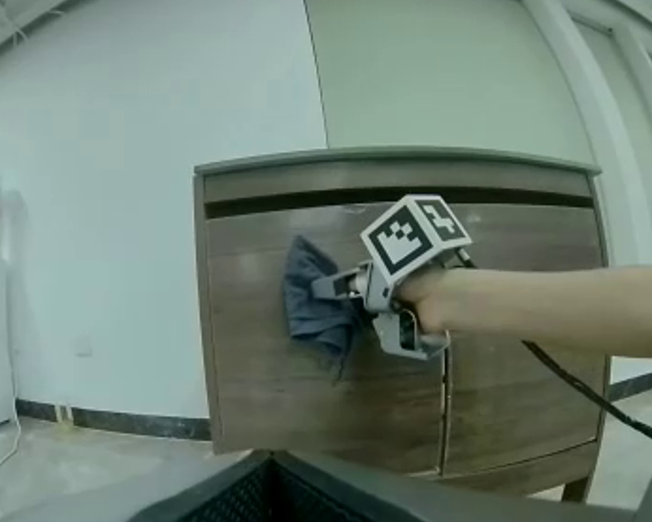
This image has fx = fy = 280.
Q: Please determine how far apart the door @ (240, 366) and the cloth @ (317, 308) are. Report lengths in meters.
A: 0.153 meters
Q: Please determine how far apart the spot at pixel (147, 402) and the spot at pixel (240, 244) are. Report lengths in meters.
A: 0.875 meters
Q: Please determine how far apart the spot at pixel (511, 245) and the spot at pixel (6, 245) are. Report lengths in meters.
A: 1.901 meters
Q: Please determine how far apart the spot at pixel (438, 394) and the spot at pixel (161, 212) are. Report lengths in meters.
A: 1.042 meters
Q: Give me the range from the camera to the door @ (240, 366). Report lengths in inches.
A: 15.6 inches
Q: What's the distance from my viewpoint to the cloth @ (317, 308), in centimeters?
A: 38.3 centimeters
